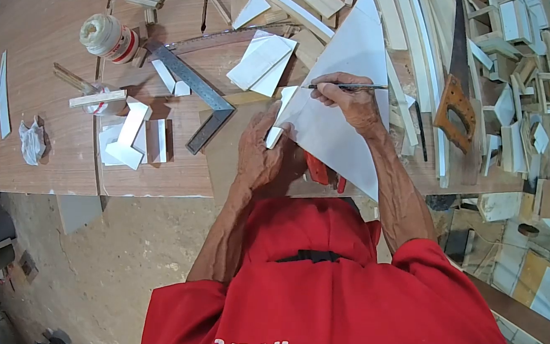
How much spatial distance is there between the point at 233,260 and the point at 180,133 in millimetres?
274

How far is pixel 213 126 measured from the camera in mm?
461

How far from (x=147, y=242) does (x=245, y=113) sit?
1.198 metres

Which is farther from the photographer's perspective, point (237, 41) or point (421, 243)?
point (237, 41)

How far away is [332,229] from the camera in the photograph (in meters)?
0.421

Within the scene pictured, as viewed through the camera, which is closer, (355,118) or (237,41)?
(355,118)

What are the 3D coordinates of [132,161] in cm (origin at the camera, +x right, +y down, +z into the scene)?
(-27.3, -2.1, 43.9)

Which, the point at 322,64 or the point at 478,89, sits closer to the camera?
the point at 322,64

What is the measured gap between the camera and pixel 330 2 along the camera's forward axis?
43.7cm

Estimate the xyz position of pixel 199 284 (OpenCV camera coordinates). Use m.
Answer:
(-0.113, 0.167, 0.343)

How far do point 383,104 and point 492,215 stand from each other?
0.522 metres

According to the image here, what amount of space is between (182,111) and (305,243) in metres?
0.344

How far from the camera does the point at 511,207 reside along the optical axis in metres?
0.567

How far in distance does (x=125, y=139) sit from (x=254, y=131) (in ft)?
0.858

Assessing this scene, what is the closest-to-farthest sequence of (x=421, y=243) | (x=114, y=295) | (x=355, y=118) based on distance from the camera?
1. (x=421, y=243)
2. (x=355, y=118)
3. (x=114, y=295)

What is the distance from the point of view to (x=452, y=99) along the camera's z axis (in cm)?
45.3

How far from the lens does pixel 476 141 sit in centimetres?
47.7

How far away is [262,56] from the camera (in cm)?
45.5

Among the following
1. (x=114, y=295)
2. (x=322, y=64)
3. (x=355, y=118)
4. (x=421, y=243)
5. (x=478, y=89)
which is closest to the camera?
(x=421, y=243)

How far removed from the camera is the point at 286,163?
49.4 cm

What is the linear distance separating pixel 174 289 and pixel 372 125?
39.3 cm

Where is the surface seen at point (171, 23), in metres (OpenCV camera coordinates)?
(-0.221, -0.317, 0.450)

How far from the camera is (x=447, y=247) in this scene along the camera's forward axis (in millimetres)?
1447
